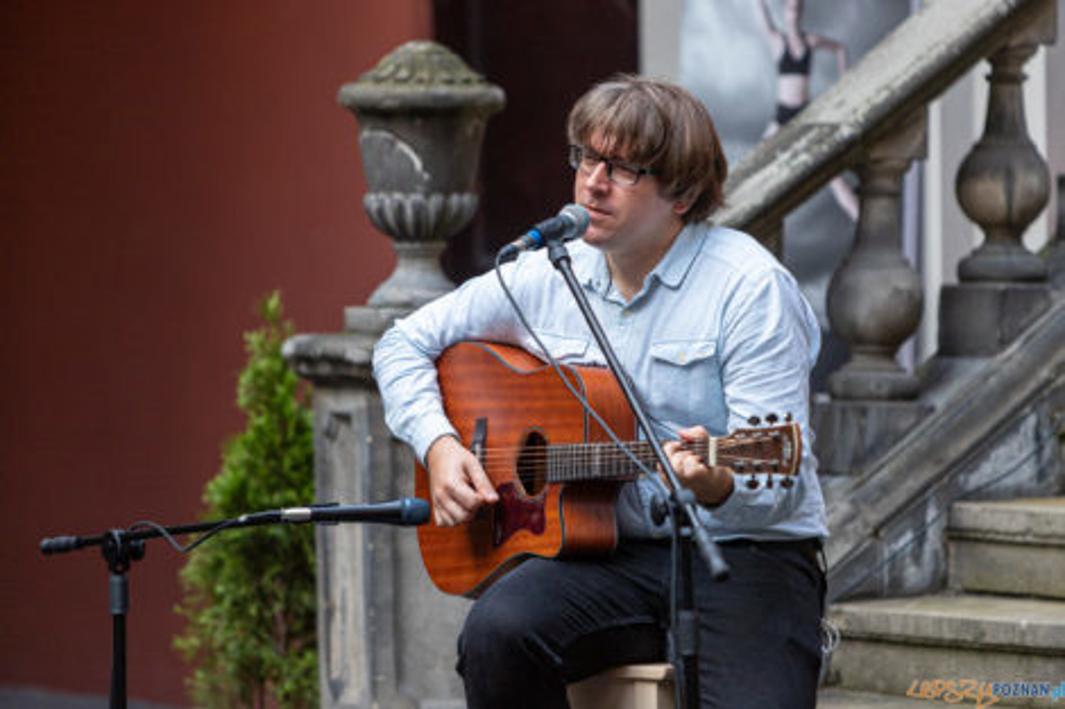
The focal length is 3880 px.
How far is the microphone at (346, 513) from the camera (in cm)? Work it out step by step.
Edge pixels: (279, 511), (430, 511)
Real size across the view ≈ 25.8 cm
Size in pixels = 430 - 279 = 151 px
Distance = focal length * real size / size in pixels = 3880 * 25.8 / 151 = 662.9 cm
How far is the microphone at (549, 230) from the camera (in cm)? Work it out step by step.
Edge pixels: (501, 262), (585, 209)
Real size across the view ≈ 17.7 cm
Size in pixels = sqrt((585 - 501)^2 + (262 - 209)^2) = 99 px
Distance = focal length * real size / size in pixels = 3880 * 17.7 / 99 = 693.7 cm
